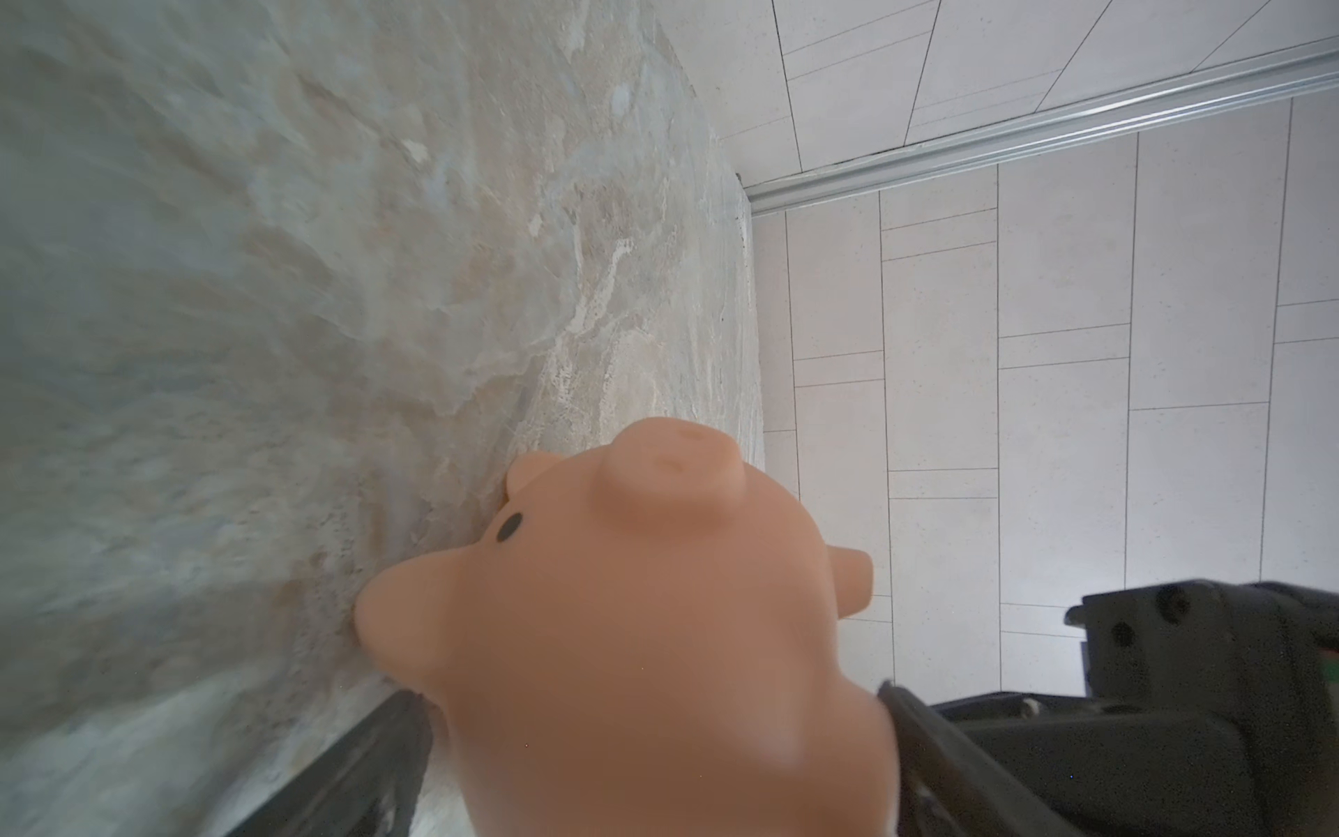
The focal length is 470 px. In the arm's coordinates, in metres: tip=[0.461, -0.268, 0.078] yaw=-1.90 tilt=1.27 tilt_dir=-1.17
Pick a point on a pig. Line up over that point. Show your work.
Pig: at (653, 616)
Going straight down, the gripper lands at: (426, 676)
Error right in the image ≈ -0.023 m, after correcting for the viewing angle (in raw pixels, the point is right of the landing spot)
Error up in the image ≈ 0.018 m
Image right, in the arm's axes = (cos(yaw), sin(yaw)) = (cos(-1.90), sin(-1.90)) = (-0.323, -0.946)
Image up, in the arm's axes = (-sin(yaw), cos(yaw)) = (0.946, -0.323)
Move = error right × image right + error up × image up = -0.023 × (-0.323, -0.946) + 0.018 × (0.946, -0.323) = (0.024, 0.016) m
Target = tip + move = (0.461, -0.268) + (0.024, 0.016) = (0.485, -0.252) m
Length of the move = √(0.024² + 0.016²) = 0.029 m
Lined up already (within 0.02 m)? 0.029 ≥ 0.02, so no
